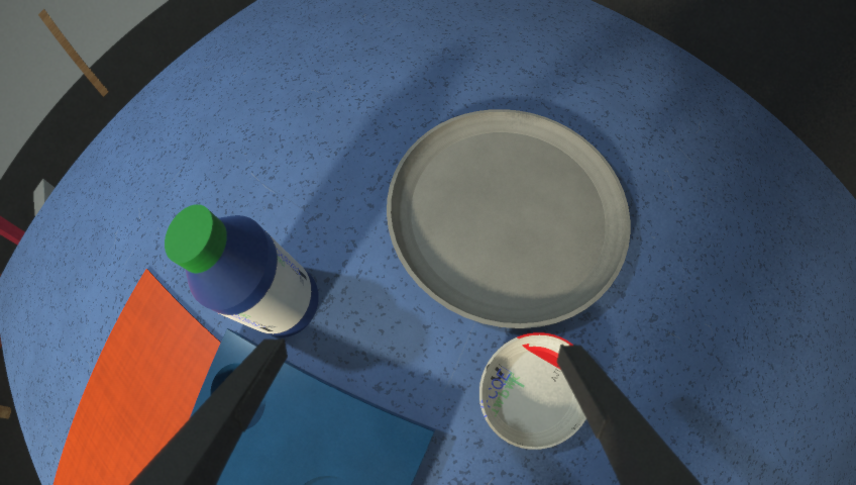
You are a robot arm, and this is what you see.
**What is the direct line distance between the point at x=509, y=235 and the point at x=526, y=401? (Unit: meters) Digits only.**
0.113

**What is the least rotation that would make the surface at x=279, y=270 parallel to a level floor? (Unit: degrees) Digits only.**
90

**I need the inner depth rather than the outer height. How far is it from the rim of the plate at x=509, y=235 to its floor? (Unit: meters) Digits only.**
0.011

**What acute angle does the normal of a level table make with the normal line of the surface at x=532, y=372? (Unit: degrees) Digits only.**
0

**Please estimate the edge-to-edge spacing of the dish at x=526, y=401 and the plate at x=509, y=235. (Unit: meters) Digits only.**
0.004

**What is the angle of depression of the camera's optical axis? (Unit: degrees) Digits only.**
66

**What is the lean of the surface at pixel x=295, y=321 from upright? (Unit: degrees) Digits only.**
0

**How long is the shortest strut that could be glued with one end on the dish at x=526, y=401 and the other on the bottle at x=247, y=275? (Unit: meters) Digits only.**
0.119

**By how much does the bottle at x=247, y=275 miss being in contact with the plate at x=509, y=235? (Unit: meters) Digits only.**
0.061

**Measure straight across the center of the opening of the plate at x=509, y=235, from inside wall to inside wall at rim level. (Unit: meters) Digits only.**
0.173

